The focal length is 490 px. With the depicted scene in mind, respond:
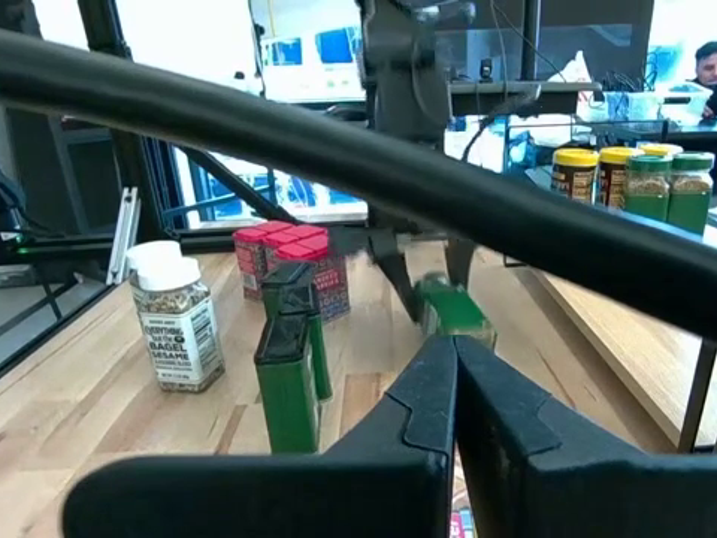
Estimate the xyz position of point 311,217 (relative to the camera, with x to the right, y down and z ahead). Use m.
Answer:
(-0.081, -0.091, 0.868)

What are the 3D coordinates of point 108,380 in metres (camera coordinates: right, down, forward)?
(-0.225, 0.101, 0.457)

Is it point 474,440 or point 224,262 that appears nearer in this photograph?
point 474,440

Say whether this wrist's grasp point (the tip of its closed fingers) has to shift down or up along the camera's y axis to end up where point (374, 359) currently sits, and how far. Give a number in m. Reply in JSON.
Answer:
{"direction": "down", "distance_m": 0.064}

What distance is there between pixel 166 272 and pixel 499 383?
358 mm

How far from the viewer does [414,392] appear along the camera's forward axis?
0.245ft

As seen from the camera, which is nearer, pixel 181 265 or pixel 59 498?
pixel 59 498

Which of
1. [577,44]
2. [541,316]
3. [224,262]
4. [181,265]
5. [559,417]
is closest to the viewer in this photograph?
[559,417]

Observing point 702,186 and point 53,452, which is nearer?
point 53,452

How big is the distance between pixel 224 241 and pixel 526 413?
0.754m

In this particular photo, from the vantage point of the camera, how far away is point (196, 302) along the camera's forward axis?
0.407 m

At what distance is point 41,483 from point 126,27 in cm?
63.0

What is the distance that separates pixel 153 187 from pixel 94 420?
17.54 inches

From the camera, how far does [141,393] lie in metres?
0.430

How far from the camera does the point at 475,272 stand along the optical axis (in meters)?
0.613

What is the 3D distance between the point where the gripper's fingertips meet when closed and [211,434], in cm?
31.1

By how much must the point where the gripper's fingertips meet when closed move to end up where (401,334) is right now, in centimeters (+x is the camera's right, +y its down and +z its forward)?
(2.3, 4.6, 37.6)

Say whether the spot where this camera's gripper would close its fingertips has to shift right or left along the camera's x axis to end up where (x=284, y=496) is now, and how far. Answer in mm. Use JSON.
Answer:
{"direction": "left", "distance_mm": 26}

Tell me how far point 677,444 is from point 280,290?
26.3 centimetres

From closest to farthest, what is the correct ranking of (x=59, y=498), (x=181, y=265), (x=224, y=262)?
(x=59, y=498)
(x=181, y=265)
(x=224, y=262)

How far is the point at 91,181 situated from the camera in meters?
2.586

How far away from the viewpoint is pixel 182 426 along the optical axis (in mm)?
382

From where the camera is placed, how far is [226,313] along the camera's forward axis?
56.8cm

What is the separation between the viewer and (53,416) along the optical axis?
41.3 centimetres

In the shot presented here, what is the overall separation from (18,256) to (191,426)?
619 millimetres

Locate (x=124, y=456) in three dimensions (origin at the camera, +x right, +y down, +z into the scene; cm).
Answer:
(-16.5, 13.3, 35.7)

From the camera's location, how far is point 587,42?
198.6 centimetres
